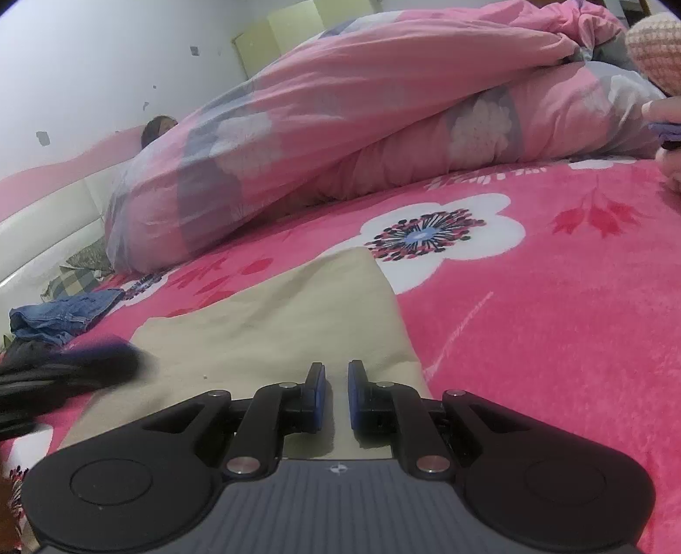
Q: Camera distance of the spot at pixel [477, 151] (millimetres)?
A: 490mm.
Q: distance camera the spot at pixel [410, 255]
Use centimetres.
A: 32.0cm.
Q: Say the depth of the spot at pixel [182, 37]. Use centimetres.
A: 150.1cm.
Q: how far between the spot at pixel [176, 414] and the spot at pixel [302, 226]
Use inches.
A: 19.2in.
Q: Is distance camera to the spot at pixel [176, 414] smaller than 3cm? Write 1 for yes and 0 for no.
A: 0
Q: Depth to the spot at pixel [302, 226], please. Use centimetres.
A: 54.4cm.
